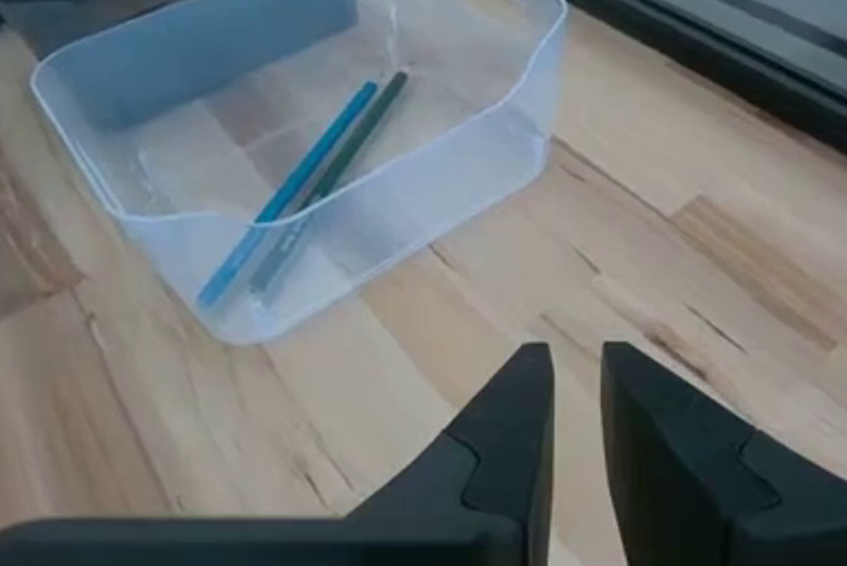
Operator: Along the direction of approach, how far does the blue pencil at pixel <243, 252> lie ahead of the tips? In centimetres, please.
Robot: 13.9
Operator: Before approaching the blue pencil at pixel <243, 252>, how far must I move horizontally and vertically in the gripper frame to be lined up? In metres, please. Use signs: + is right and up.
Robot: -0.104, -0.035
